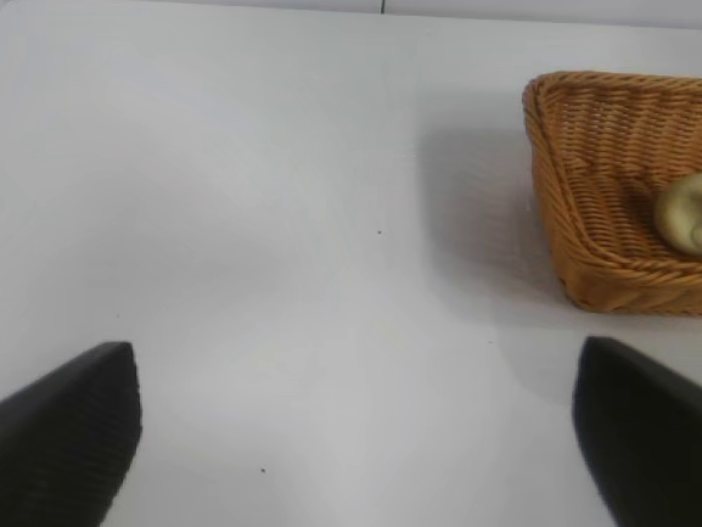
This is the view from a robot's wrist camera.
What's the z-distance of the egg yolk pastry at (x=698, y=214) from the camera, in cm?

Maybe 45.5 centimeters.

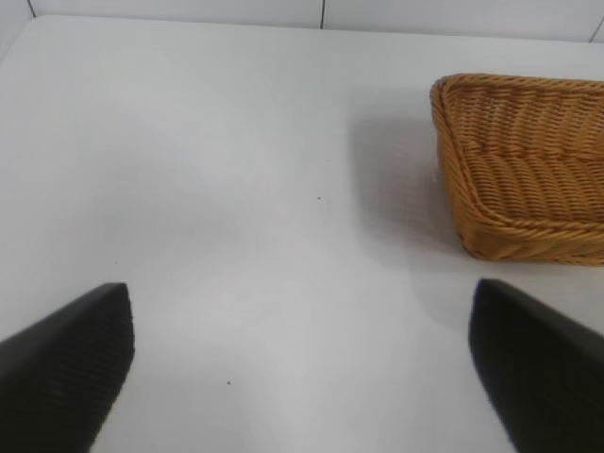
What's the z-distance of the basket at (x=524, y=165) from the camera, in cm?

Maybe 52.5 centimeters.

